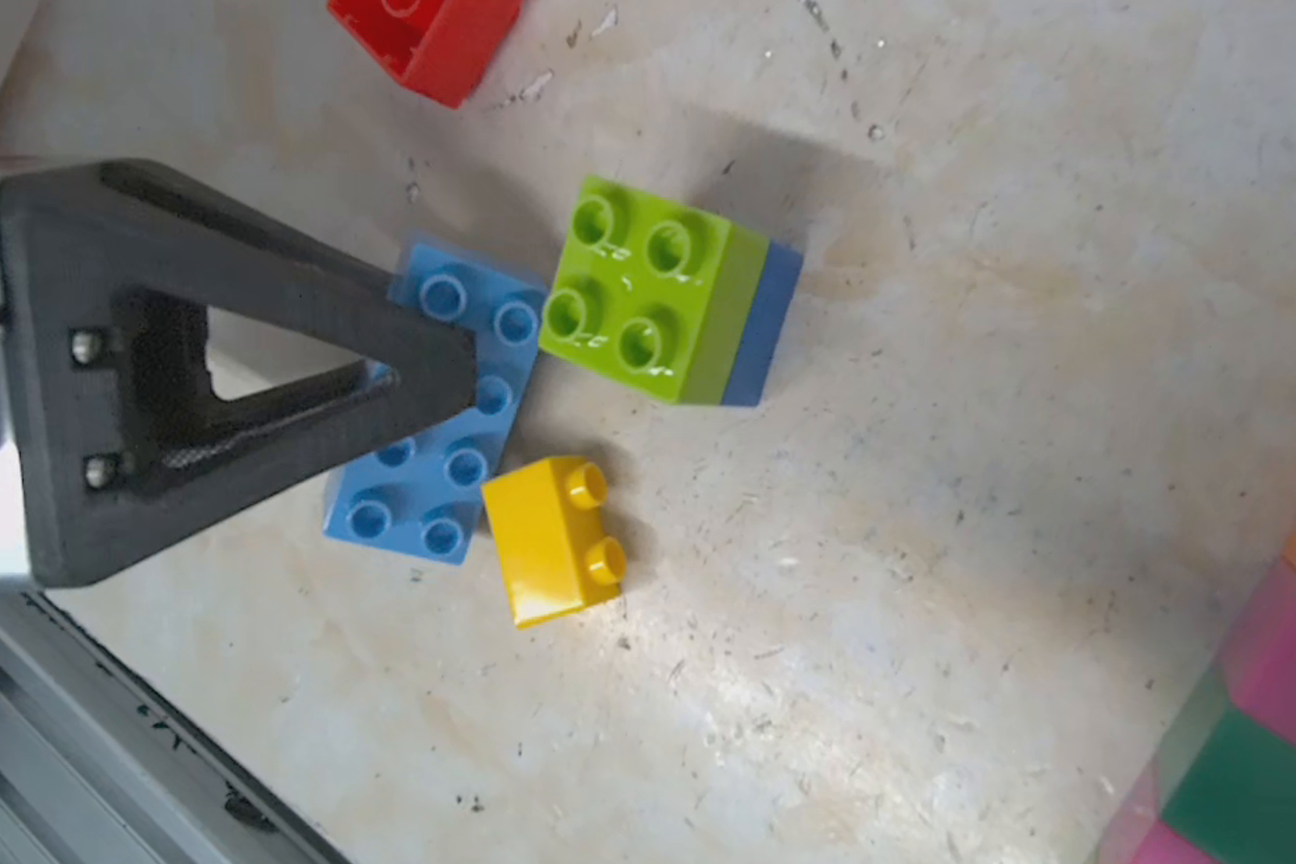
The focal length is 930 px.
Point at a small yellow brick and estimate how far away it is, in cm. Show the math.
Pixel: (554, 538)
Edge pixels: (499, 552), (604, 526)
Apparent span = √((604 − 499)² + (552 − 526)²) = 108 px
Actual span ≈ 2.4 cm
Depth = focal length × actual span ÷ apparent span = 930 × 2.4 ÷ 108 = 20.7 cm
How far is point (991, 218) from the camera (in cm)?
17.3
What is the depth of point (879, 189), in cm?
18.2
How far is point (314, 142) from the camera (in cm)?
25.1
